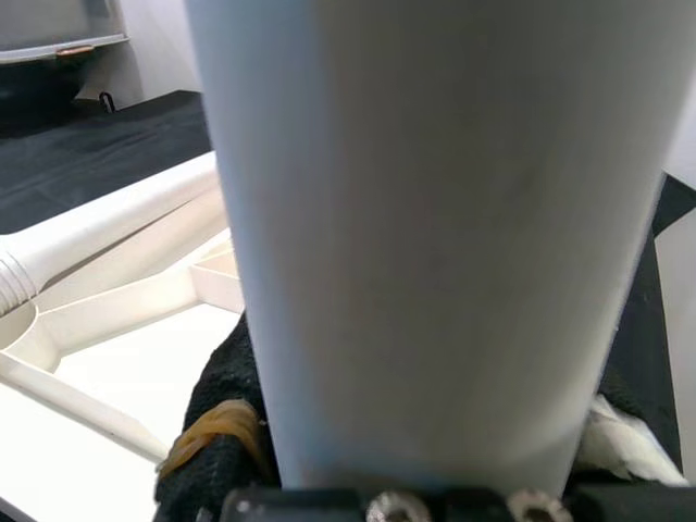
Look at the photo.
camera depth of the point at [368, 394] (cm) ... 5.7
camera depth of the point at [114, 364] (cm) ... 27.1
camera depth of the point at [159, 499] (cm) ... 6.5
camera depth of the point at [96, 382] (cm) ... 26.0
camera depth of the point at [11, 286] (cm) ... 25.2
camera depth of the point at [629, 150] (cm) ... 4.5
